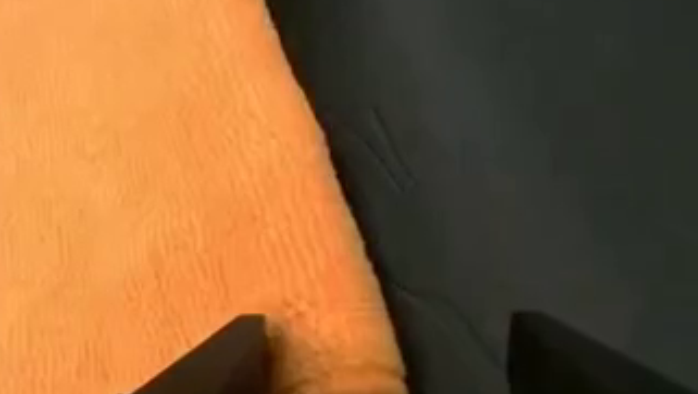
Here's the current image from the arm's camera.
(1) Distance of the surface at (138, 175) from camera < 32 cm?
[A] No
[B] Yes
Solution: B
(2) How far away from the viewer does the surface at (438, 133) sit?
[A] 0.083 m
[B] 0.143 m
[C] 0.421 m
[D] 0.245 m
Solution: B
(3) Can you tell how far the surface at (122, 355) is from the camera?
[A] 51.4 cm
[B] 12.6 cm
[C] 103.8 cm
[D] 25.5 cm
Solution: B
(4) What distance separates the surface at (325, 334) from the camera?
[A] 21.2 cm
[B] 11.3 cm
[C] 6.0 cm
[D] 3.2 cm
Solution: B
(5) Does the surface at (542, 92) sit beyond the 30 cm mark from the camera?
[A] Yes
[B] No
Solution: B
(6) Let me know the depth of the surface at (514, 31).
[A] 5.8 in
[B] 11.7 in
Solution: A
